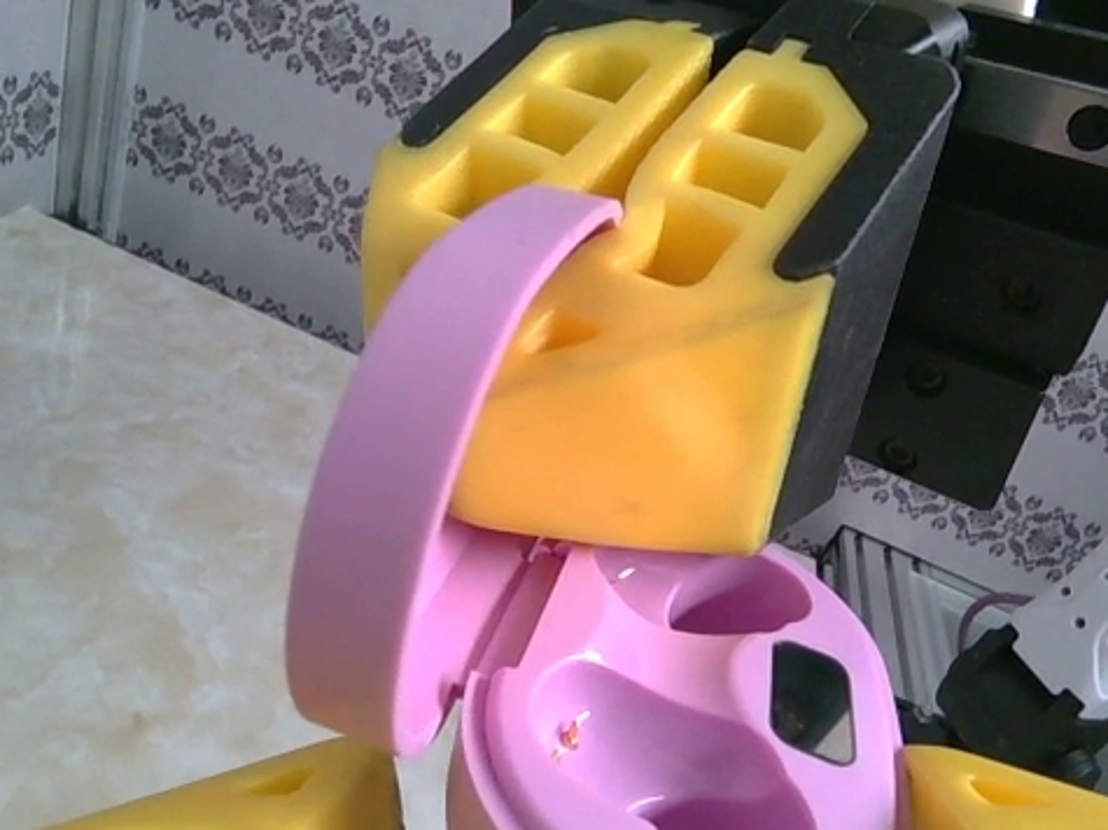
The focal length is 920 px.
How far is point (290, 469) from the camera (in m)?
0.604
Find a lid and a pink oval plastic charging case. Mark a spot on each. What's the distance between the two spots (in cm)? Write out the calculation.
Lid: at (400, 586), depth ~ 6.4 cm
Pink oval plastic charging case: at (679, 807), depth ~ 8.1 cm
Offset across the image ~ 3.0 cm
Depth offset = 8.1 - 6.4 = 1.7 cm
Straight-line distance = sqrt(offset across the image**2 + depth offset**2) = sqrt(3.0**2 + 1.7**2) = 3.4 cm
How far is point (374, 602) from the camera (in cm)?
6.5
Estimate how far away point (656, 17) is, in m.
0.117
